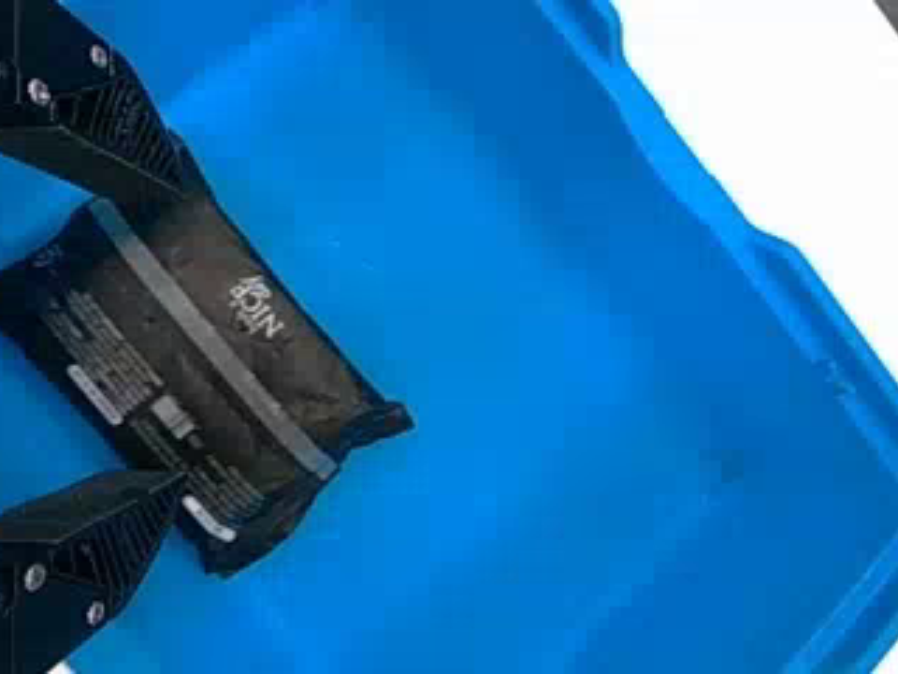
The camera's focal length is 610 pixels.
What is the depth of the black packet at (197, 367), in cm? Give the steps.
Actual size ≈ 12.4 cm
Edges: (68, 224), (314, 498)
Size in the image = √((314 − 68)² + (498 − 224)²) = 368 px
Depth = focal length × actual size ÷ size in the image = 610 × 12.4 ÷ 368 = 20.6 cm
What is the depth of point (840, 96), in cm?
29.0
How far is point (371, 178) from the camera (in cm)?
24.4
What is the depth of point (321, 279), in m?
0.24
